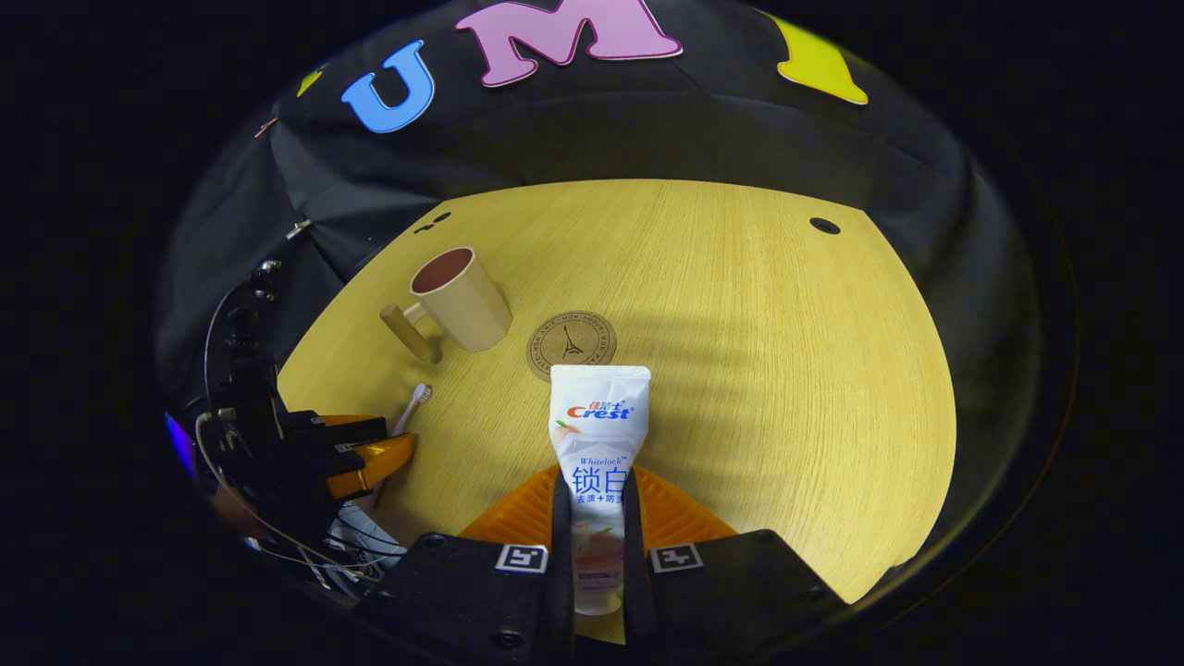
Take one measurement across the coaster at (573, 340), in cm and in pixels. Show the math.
Physical size ≈ 8.8 cm
Edge pixels: (527, 355), (613, 330)
Size in pixels = sqrt((613 - 527)^2 + (355 - 330)^2) = 90 px
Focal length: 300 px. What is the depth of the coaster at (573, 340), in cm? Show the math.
Depth = focal length * physical size / size in pixels = 300 * 8.8 / 90 = 29.3 cm
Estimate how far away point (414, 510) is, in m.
0.196
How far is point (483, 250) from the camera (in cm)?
45.8
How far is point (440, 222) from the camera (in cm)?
63.3
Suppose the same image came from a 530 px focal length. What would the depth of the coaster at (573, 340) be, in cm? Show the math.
Depth = focal length * physical size / size in pixels = 530 * 8.8 / 90 = 51.8 cm
